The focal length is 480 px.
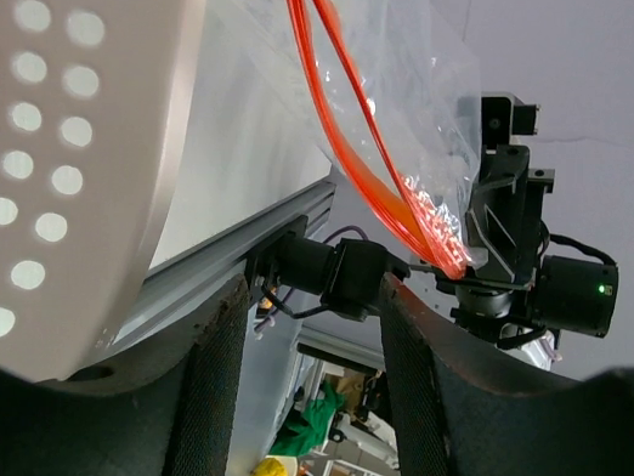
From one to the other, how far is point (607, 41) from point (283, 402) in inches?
34.08

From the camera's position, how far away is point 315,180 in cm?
69.8

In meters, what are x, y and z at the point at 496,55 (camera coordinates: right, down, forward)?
(0.280, -0.285, 0.729)

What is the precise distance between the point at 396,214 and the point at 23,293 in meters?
0.13

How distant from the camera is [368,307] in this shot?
505mm

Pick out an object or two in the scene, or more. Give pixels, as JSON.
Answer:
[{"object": "zipper", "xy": [344, 125]}]

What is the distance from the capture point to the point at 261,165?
445 mm

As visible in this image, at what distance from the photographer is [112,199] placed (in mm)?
109

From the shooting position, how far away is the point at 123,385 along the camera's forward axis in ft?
0.22

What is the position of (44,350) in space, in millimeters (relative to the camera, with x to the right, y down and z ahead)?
(-59, 24, 102)

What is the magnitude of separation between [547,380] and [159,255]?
273mm

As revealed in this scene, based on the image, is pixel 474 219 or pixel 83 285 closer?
pixel 83 285

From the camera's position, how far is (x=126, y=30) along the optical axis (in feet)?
0.34

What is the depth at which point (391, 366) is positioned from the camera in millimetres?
124

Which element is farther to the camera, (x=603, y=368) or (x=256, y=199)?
(x=603, y=368)

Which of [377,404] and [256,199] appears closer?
[256,199]

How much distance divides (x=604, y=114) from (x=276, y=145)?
0.54m

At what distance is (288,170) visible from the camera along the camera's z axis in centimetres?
53.9
